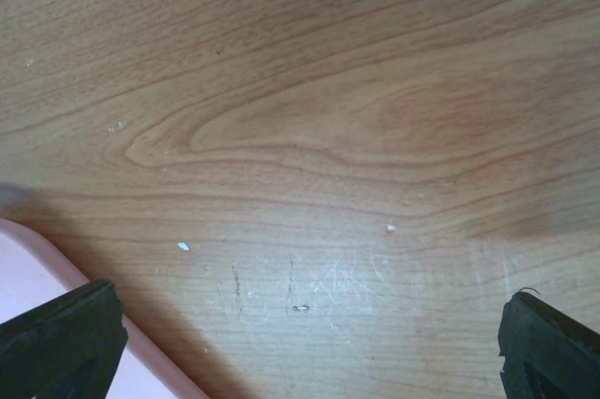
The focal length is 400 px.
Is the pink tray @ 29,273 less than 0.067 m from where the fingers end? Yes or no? no
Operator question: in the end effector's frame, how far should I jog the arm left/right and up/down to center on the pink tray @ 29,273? left: 0.106 m, then down: 0.027 m
